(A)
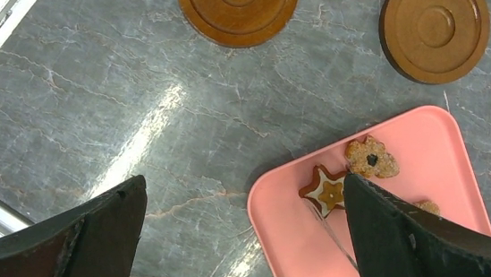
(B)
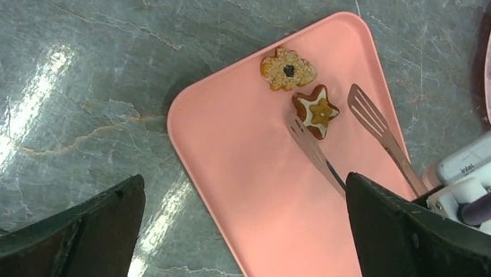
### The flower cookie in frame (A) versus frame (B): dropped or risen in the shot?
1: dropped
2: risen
1: dropped

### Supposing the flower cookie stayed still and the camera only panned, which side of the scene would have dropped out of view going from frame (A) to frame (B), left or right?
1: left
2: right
1: left

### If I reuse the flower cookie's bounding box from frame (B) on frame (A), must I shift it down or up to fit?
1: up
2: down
2: down

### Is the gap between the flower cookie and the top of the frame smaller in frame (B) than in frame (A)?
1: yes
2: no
1: yes

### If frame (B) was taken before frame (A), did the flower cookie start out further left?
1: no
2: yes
2: yes

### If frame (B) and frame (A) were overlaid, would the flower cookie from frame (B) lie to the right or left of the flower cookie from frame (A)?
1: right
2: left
2: left

